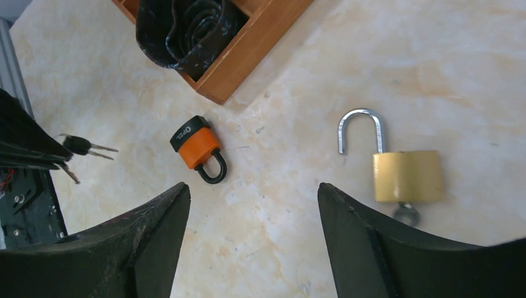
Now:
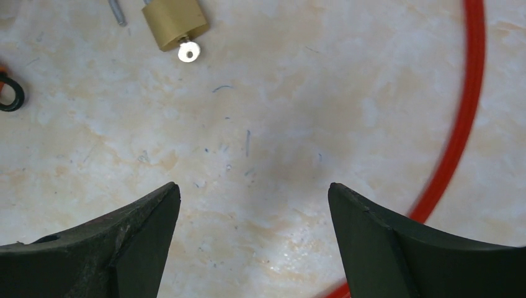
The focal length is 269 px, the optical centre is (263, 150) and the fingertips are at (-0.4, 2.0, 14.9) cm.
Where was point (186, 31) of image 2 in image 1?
[413, 199]
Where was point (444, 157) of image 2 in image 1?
out of view
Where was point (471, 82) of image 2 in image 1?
out of view
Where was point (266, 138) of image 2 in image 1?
out of view
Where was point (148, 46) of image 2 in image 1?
[359, 183]
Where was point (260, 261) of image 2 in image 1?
out of view
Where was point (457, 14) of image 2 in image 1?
out of view
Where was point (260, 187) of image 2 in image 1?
out of view
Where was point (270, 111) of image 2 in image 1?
out of view
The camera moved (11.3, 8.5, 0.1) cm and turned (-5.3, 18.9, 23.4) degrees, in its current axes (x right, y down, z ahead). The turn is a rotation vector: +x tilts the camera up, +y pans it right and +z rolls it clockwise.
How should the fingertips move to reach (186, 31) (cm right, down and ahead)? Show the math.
In image 1: (413, 199)
Lens distortion: small
Corrected for the turn = (413, 199) rotated by (5.3, -18.9, -23.4) degrees = (315, 131)
Parallax in x = 315 - 186 = 129 px
Pixels from centre = 315 - 263 = 52 px
Depth = (focal length · move right - pixels from centre · move ahead) / parallax = (269 · 11.3 - 52 · 0.1) / 129 = (3039.7 - 5.2) / 129 = 3034.5 / 129 = 23.5 cm
Right of the camera = (x - centre x) · depth / focal length = (186 - 263) · 23.5 / 269 = -6.7 cm
Down from the camera = (y - centre y) · depth / focal length = (31 - 150) · 23.5 / 269 = -10.4 cm
Offset = (right, down, depth) - fingertips = (-6.7, -10.4, 23.5) - (-0.4, 2.0, 14.9) = (-6.3, -12.4, 8.6) cm
Between the fingers? no
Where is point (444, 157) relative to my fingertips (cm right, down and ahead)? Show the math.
In image 1: out of view, so can't triangulate
Estimated depth ≈ 23.0 cm
Right of the camera ≈ 15.7 cm
Down from the camera ≈ 0.6 cm
Offset = (right, down, depth) - fingertips = (15.7, 0.6, 23.0) - (-0.4, 2.0, 14.9) = (16.1, -1.4, 8.1) cm
Between the fingers? no
